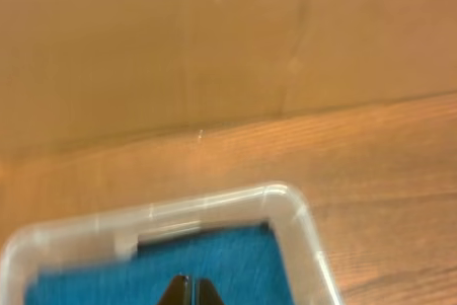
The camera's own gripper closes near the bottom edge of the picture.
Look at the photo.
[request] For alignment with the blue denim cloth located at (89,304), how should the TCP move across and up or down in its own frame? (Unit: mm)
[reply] left 84, then down 146
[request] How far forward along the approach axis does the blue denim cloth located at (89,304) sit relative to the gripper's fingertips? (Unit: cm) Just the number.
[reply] 12.8
